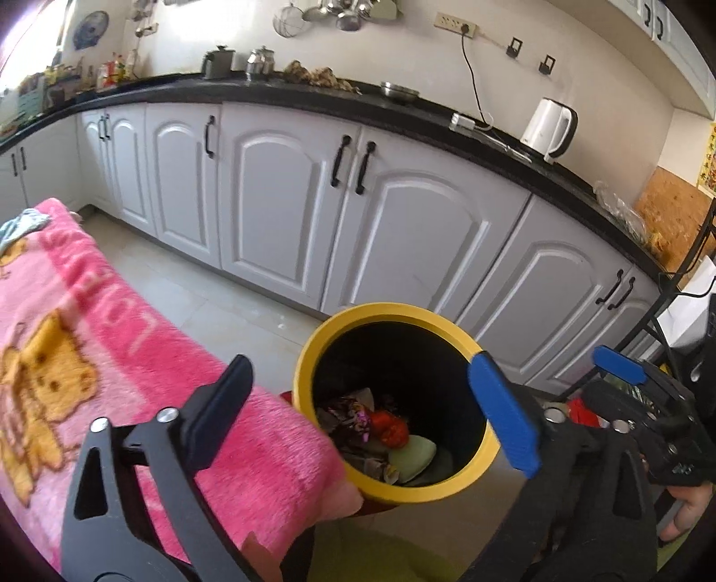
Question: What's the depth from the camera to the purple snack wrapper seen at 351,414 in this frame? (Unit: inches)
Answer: 14.2 inches.

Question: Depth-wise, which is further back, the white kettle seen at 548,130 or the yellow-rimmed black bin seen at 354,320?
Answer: The white kettle.

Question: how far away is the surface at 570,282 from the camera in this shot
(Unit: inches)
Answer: 22.4 inches.

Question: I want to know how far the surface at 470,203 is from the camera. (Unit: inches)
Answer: 21.7 inches.

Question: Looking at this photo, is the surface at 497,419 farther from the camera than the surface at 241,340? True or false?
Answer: False.

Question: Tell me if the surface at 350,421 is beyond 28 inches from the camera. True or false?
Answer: False.

